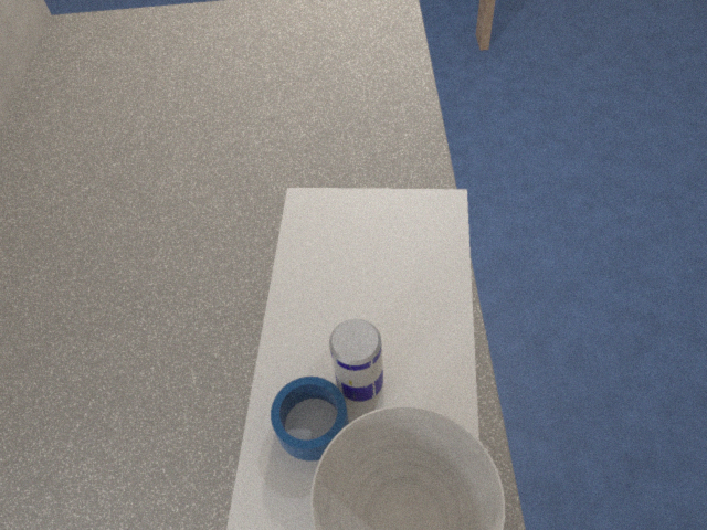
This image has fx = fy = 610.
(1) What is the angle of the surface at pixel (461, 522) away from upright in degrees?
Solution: 43 degrees
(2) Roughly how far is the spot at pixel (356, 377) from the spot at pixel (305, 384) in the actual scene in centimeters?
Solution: 8.0 cm
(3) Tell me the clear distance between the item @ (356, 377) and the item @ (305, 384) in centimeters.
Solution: 0.8 cm
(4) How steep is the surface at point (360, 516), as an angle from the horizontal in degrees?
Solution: 43 degrees
